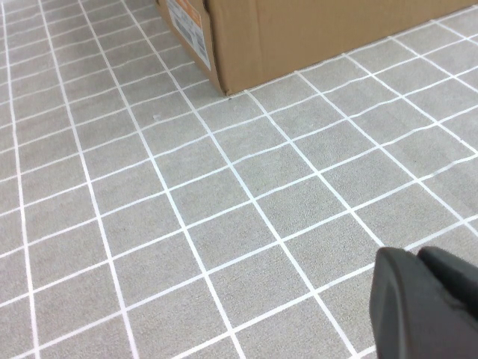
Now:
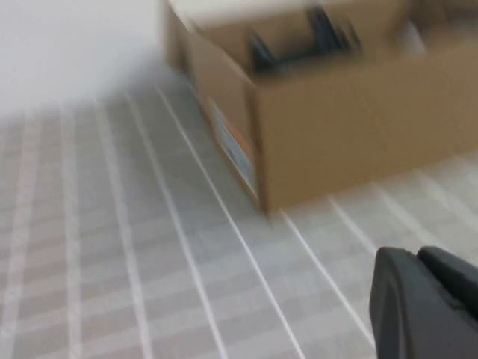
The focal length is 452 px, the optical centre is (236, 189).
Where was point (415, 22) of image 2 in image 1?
out of view
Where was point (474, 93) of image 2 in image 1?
out of view
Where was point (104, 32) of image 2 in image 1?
out of view
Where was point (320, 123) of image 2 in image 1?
out of view
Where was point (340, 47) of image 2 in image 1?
out of view
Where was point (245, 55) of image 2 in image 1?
out of view
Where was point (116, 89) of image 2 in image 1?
out of view
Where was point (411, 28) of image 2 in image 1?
out of view
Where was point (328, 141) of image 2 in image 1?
out of view
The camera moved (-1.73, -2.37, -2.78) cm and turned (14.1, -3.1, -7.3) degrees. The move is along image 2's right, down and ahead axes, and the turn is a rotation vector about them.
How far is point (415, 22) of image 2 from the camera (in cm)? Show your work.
Match in image 1: out of view, so can't triangulate
Depth by eye ≈ 59.1 cm
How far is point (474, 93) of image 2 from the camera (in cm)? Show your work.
Match in image 1: out of view, so can't triangulate
Depth by eye ≈ 40.1 cm
